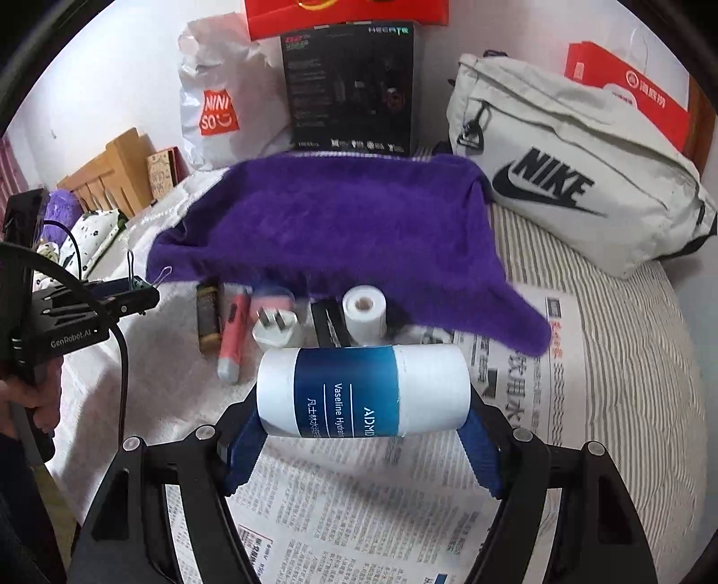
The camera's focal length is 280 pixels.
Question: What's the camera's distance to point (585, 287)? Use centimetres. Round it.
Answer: 22 centimetres

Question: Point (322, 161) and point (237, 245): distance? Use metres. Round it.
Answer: 0.16 metres

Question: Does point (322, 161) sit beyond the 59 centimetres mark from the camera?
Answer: No

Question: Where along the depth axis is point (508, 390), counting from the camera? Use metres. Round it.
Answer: 0.17 metres

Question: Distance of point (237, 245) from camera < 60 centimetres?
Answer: Yes

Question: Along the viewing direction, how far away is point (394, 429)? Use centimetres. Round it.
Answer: 9 centimetres

